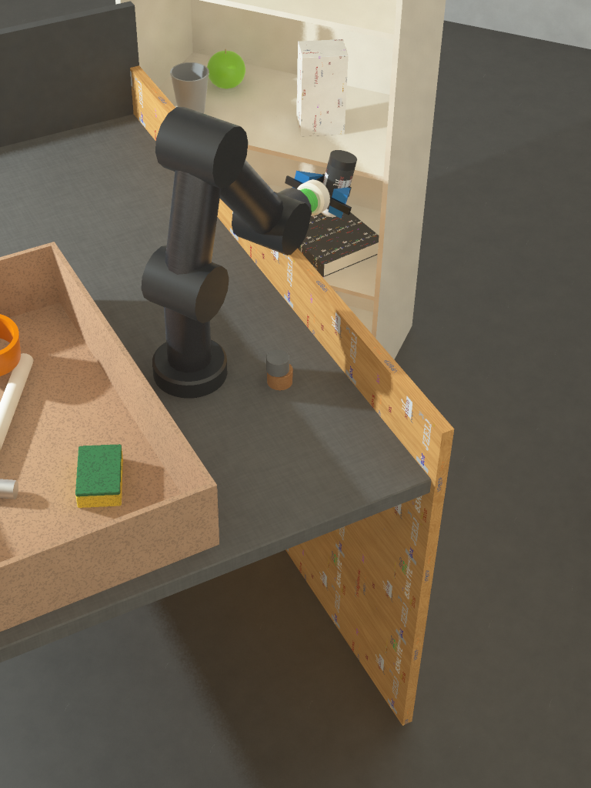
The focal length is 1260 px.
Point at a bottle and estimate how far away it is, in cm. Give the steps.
Pixel: (338, 172)
Edges: (335, 188), (345, 151)
Apparent size = √((345 - 335)² + (188 - 151)²) = 38 px
True size ≈ 6.7 cm
Distance from the camera = focal length · true size / apparent size = 1260 · 6.7 / 38 = 222.2 cm
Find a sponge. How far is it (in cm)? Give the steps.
Pixel: (99, 475)
Edges: (76, 475), (121, 475)
Apparent size = 121 - 76 = 45 px
True size ≈ 6.4 cm
Distance from the camera = focal length · true size / apparent size = 1260 · 6.4 / 45 = 179.2 cm
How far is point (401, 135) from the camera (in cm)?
244.1
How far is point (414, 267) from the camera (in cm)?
289.9
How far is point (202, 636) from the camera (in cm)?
238.5
